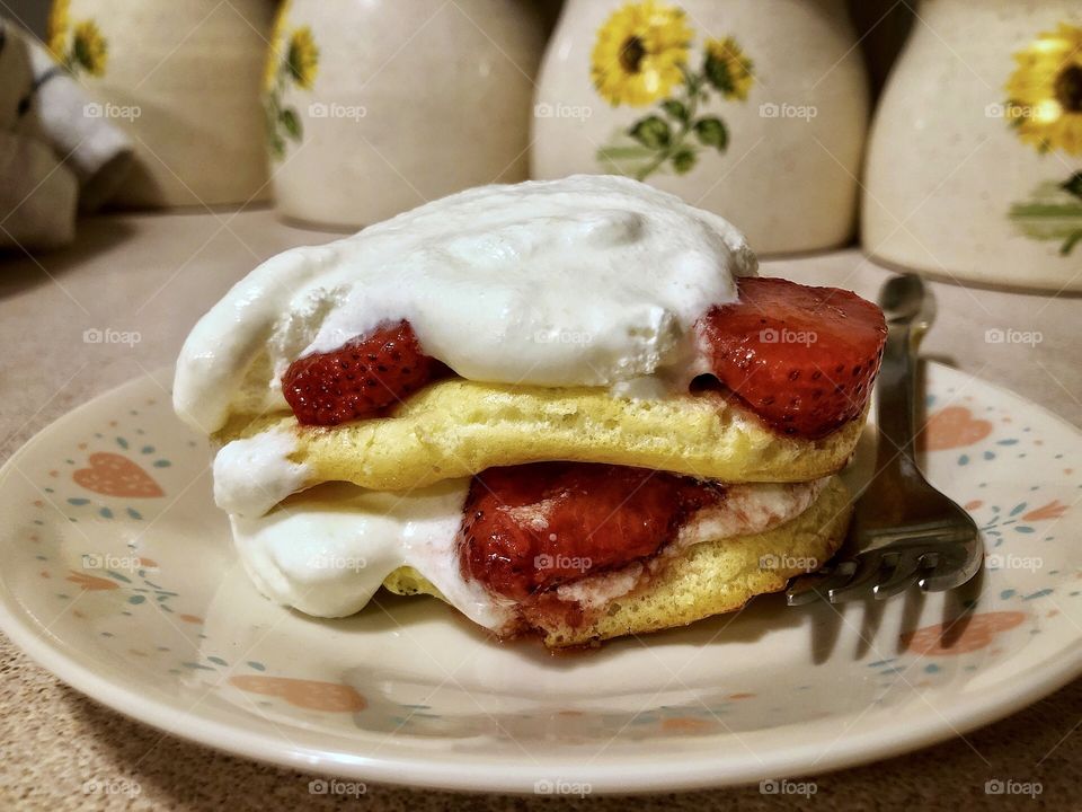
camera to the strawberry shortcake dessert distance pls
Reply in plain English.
The image puts the strawberry shortcake dessert at a depth of 20.5 cm.

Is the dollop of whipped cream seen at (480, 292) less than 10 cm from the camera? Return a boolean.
false

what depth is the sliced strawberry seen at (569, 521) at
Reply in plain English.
The sliced strawberry seen at (569, 521) has a depth from the camera of 20.8 cm.

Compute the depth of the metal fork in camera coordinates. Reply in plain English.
In camera coordinates, the metal fork has a depth of 22.9 cm.

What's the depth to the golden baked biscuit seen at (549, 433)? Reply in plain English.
The z-distance from the camera to the golden baked biscuit seen at (549, 433) is 20.5 cm.

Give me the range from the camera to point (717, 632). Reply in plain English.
Point (717, 632) has a depth from the camera of 21.0 cm.

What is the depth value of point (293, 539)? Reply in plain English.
The estimated depth of point (293, 539) from the camera is 21.6 cm.

